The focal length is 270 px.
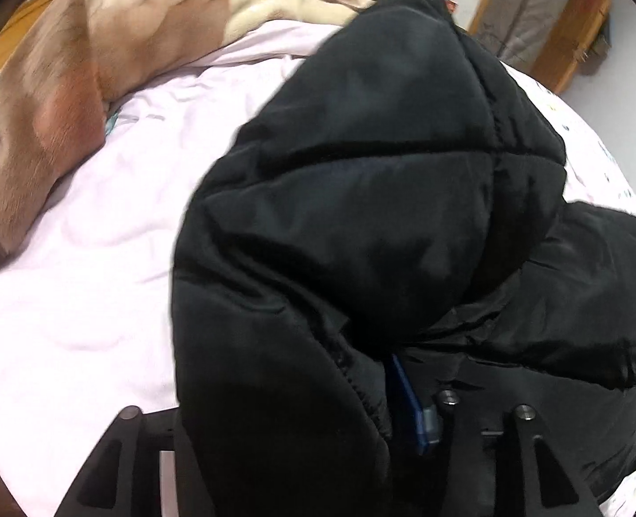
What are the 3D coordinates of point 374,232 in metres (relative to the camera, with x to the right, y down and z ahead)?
(0.016, -0.008, 0.078)

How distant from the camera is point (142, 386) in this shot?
147 millimetres

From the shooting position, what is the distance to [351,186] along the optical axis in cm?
7.9

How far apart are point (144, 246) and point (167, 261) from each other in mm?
31

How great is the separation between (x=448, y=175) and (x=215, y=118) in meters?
0.309

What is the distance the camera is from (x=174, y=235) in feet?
0.700

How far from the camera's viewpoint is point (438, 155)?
79mm

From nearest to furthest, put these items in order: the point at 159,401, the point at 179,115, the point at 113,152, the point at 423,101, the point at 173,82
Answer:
the point at 423,101, the point at 159,401, the point at 113,152, the point at 179,115, the point at 173,82

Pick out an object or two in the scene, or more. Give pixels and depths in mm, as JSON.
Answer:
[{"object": "black quilted puffer jacket", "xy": [375, 211], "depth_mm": 78}]

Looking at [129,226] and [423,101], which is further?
[129,226]

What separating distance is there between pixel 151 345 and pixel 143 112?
0.333 metres

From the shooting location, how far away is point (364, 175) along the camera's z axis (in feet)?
0.258

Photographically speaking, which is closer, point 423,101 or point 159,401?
point 423,101

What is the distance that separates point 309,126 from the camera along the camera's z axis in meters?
0.082

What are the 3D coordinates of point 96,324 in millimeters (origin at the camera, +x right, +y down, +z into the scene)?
(-178, 49, 160)

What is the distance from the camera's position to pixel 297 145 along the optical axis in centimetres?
8.3

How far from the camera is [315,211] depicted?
7.8cm

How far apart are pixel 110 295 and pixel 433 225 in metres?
0.233
